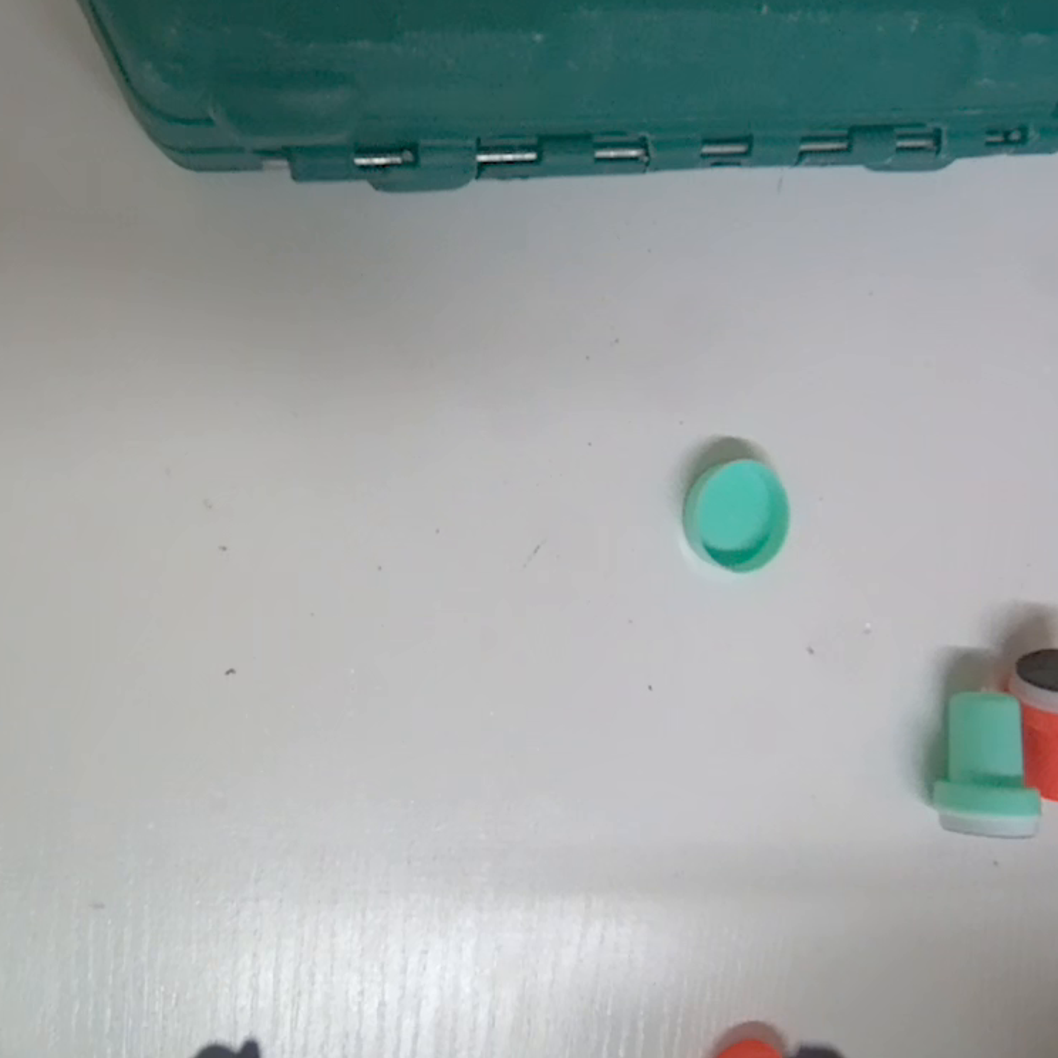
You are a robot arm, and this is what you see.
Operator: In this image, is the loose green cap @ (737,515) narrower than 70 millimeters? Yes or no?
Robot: yes
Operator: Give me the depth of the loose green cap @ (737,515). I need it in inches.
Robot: 9.5
